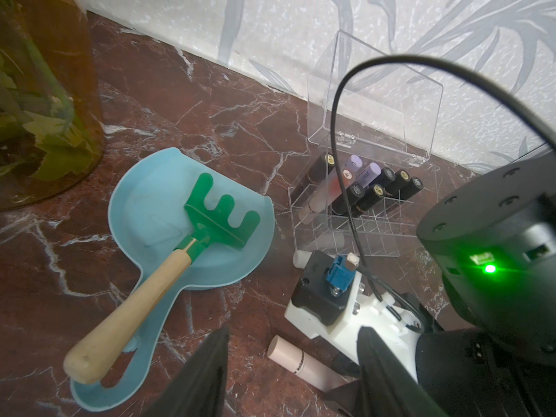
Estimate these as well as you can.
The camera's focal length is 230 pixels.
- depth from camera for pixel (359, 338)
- 9.0 centimetres from the camera.
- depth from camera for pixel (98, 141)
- 22.5 centimetres from the camera.
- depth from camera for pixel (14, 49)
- 16.7 centimetres from the camera.
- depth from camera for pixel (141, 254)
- 20.6 centimetres from the camera.
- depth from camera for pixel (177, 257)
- 19.2 centimetres from the camera.
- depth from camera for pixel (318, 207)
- 26.7 centimetres from the camera.
